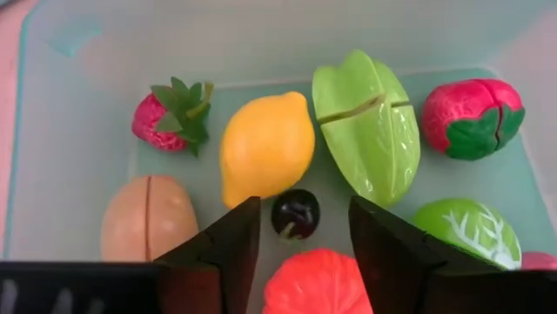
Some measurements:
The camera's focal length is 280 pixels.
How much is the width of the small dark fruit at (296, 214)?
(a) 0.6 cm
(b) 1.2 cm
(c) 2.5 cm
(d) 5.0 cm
(c)

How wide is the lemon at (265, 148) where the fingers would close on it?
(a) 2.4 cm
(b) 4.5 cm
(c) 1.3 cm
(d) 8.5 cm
(b)

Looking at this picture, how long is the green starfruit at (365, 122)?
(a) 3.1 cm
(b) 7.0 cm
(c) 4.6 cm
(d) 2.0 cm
(b)

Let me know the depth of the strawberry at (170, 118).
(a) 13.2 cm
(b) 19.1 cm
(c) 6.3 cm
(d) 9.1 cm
(a)

